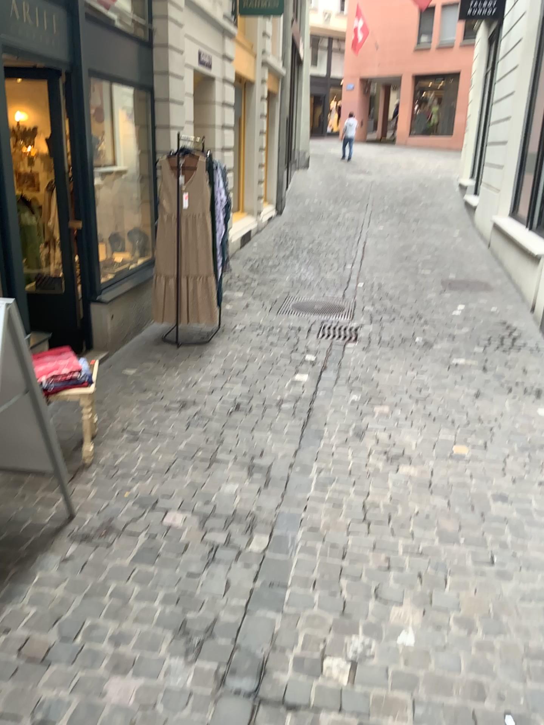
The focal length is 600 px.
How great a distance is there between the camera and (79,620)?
7.02ft

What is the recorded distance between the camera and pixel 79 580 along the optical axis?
7.64 feet

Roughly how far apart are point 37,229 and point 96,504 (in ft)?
6.68

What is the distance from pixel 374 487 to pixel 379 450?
46cm

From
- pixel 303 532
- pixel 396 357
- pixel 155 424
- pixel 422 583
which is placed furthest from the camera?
pixel 396 357

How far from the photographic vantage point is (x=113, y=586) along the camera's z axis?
91.0 inches

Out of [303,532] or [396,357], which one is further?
[396,357]

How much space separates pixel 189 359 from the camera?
4.76 meters

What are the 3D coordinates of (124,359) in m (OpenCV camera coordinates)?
(-1.17, 0.04, 4.84)

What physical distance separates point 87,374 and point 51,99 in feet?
7.78

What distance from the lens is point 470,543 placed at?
263 cm

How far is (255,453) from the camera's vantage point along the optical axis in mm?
3404

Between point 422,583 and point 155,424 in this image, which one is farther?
point 155,424

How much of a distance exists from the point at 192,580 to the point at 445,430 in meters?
2.00

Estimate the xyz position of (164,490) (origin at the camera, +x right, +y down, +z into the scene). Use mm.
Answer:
(-531, 675, 3004)

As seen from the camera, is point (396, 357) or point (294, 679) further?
point (396, 357)

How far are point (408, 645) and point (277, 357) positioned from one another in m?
2.92

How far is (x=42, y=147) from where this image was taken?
4.18m

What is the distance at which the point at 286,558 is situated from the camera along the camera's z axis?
2.51 m

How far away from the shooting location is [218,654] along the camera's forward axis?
2008 millimetres

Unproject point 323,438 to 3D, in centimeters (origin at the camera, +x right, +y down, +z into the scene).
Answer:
(31, 51, 361)

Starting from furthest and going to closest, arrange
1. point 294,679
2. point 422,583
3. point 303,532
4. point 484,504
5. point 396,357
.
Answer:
point 396,357, point 484,504, point 303,532, point 422,583, point 294,679

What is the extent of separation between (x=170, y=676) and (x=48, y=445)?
3.54 ft
